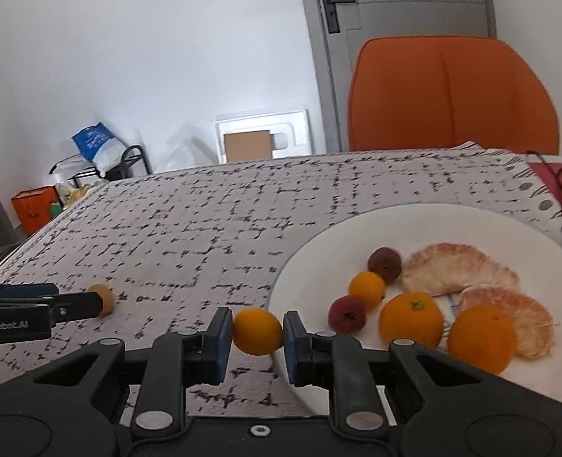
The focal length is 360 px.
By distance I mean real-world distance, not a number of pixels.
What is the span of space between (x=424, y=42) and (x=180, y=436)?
31.55 inches

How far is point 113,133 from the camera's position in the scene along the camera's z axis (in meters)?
1.85

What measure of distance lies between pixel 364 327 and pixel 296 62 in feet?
5.04

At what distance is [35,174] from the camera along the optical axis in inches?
82.06

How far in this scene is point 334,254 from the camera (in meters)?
0.25

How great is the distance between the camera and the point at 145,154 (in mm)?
1877

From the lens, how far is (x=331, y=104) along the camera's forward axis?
5.146 feet

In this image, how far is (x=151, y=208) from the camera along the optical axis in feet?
1.44

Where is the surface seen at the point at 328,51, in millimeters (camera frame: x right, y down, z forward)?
(218, -782, 1445)

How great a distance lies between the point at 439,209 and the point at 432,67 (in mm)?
533

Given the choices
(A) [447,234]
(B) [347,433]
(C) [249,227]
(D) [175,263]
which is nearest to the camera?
(B) [347,433]

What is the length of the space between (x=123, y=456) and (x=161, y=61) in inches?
74.01

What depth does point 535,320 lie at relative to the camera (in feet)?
0.53

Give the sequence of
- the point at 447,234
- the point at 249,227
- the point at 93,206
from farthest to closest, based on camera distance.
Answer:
the point at 93,206
the point at 249,227
the point at 447,234

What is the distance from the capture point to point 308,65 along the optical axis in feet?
4.95

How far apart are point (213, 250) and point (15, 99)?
2415 mm

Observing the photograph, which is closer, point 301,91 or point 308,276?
point 308,276

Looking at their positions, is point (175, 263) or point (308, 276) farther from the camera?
point (175, 263)

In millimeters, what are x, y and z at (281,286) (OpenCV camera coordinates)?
(0, 35, 212)

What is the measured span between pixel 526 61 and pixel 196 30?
1465 mm

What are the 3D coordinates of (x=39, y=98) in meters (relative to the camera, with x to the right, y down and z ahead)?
(-1.512, -0.835, 1.780)

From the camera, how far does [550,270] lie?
0.611ft
